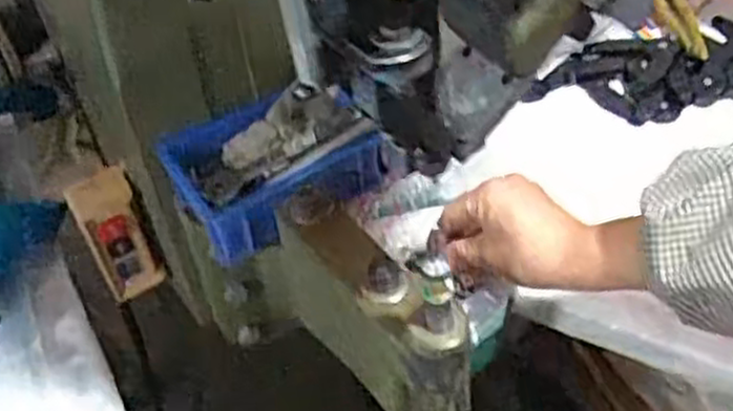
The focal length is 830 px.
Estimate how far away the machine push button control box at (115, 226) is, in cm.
68.7
